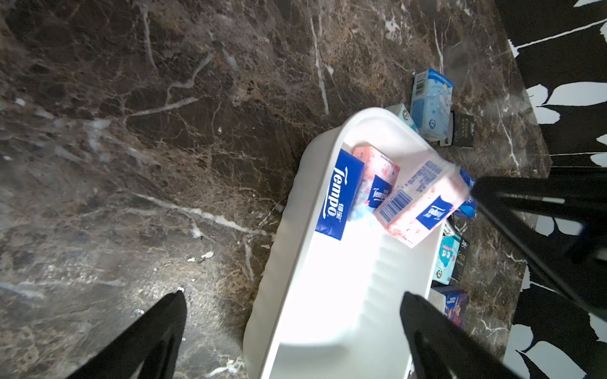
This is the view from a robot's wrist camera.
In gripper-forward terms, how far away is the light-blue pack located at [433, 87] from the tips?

22.2 cm.

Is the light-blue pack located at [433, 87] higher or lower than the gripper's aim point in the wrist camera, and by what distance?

6.9 cm up.

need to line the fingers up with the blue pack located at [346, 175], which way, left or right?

Right.

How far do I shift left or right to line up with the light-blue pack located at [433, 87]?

16.7 cm to the right.

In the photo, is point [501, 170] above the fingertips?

Yes.

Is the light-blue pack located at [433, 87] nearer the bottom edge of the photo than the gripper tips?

No.

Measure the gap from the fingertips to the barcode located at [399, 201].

14.1 cm.

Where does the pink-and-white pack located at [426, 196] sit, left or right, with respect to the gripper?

Right.

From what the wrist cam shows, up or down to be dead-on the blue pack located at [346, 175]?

Up.

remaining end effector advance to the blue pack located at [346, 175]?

10.5 cm.

